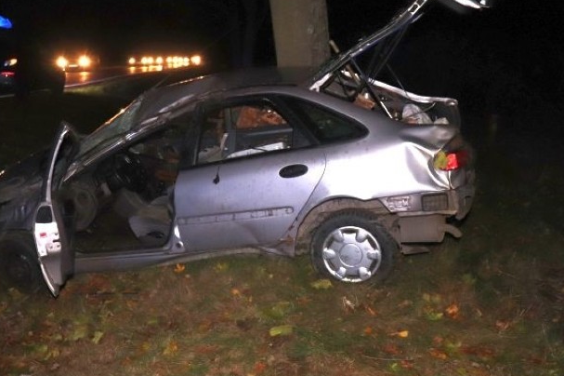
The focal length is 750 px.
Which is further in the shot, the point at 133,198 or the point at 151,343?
the point at 133,198

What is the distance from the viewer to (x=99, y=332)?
18.3ft

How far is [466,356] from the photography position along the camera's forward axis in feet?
16.1

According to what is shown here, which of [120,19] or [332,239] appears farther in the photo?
[120,19]

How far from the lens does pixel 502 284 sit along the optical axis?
6176mm

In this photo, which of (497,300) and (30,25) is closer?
(497,300)

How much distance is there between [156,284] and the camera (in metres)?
6.34

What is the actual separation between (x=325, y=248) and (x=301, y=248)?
23 cm

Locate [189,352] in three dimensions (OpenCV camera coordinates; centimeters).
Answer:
(-64, 113, 516)

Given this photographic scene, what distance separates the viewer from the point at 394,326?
17.7ft

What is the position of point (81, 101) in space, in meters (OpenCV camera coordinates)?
(-4.54, -1.94, 16.95)

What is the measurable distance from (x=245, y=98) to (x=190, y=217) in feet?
3.43

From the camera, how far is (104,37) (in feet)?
154

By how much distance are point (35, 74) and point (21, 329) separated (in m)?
12.4

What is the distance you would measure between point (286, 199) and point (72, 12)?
4322 cm

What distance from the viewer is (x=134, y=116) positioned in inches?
251

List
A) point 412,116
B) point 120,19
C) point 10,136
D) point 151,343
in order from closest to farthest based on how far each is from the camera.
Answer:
point 151,343 < point 412,116 < point 10,136 < point 120,19

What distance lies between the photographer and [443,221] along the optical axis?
576 cm

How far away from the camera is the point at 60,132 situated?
5.93m

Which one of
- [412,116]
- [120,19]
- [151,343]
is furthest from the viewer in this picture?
[120,19]

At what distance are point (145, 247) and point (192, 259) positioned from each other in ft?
1.48

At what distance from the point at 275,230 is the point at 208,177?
67 cm

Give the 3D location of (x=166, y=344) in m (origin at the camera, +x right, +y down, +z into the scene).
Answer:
(-0.80, 1.09, 5.24)
